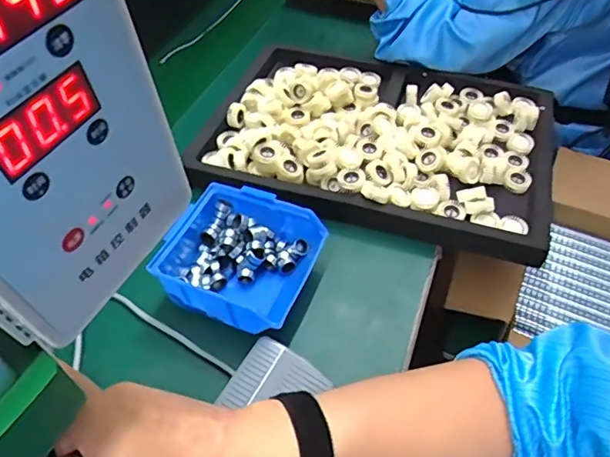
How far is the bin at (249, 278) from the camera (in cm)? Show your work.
Edge pixels: (169, 232), (300, 292)
True size ≈ 14.6 cm
Apparent size = √((300 − 169)² + (292 − 232)²) = 144 px
Focal length ≈ 510 px
Distance = focal length × true size / apparent size = 510 × 14.6 / 144 = 51.7 cm
